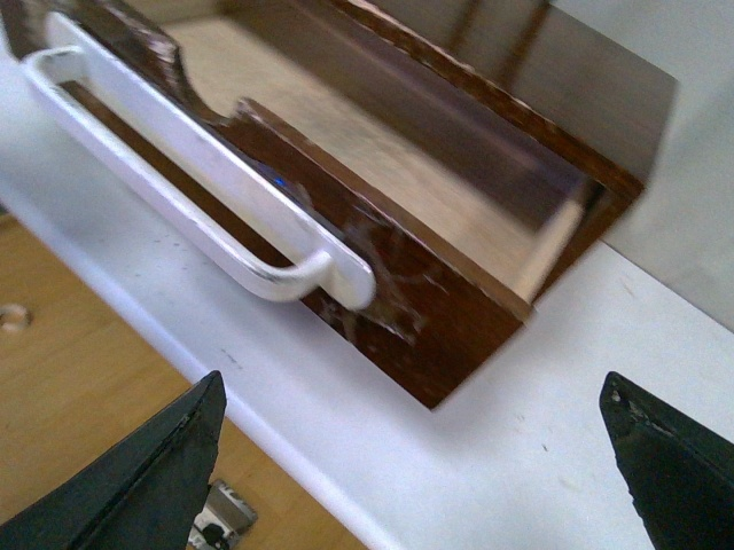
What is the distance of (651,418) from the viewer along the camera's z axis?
0.083m

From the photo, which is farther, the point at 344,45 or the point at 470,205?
the point at 344,45

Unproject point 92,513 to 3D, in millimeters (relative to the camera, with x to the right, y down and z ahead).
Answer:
(-37, 31, 61)

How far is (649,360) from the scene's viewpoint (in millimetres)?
481

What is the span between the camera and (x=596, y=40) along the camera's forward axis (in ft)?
1.298

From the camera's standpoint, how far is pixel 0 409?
3.067 feet

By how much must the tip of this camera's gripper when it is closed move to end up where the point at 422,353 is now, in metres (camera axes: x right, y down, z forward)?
(0.015, 0.008, 0.093)

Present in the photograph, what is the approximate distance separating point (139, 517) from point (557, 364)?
0.425 meters

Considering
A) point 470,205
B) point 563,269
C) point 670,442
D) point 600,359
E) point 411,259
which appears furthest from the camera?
point 600,359

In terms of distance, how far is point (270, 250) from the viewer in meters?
0.210

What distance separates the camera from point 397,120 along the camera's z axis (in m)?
0.351

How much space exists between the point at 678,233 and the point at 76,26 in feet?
1.946

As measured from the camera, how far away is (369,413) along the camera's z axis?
1.090ft

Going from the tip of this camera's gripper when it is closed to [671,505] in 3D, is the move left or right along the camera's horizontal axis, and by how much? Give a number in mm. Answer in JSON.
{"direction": "right", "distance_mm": 46}

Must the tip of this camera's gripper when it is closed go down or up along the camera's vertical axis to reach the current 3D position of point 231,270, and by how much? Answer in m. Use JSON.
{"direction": "up", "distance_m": 0.026}

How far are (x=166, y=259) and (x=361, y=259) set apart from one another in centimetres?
23.5

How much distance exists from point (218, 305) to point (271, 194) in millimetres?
184

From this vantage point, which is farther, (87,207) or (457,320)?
(87,207)

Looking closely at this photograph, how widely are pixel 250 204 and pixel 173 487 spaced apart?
142 millimetres

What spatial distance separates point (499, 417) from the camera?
1.213 ft

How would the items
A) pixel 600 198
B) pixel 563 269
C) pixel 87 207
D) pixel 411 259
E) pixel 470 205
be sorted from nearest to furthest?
pixel 411 259
pixel 600 198
pixel 563 269
pixel 470 205
pixel 87 207

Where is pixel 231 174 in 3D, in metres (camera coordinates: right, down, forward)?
(-0.059, -0.046, 0.197)

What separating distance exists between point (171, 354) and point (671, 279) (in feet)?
1.890

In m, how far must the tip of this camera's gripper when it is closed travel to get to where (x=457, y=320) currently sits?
0.076

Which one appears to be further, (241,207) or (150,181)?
(241,207)

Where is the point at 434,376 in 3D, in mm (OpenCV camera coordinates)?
(29, 41, 197)

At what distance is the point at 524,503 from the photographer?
0.328m
